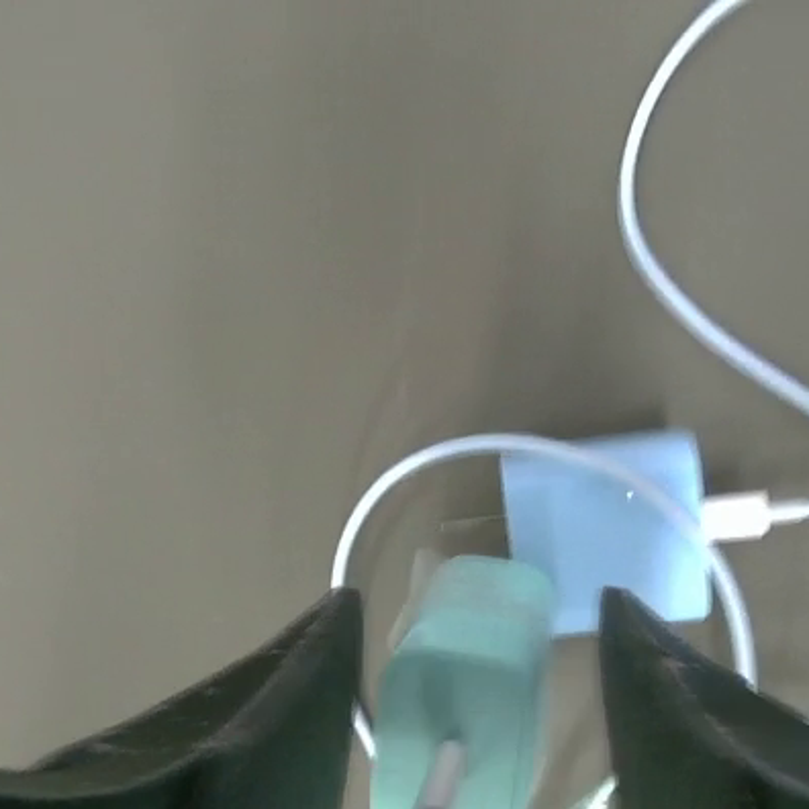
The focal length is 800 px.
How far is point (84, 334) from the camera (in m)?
0.191
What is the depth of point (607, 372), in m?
0.195
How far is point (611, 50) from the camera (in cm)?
18.3
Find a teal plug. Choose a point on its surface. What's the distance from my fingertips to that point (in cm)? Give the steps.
Where the fingertips would meet: at (480, 606), depth ≈ 14.9 cm
Teal plug: at (466, 673), depth ≈ 13.2 cm
Ahead = object depth - fingertip depth = 13.2 - 14.9 = -1.7 cm
Right of the fingertips ≈ -0.2 cm
Down from the fingertips ≈ 0.9 cm
Distance = √(ahead² + right² + down²) = √((-1.7)² + (-0.2)² + 0.9²) = 1.9 cm
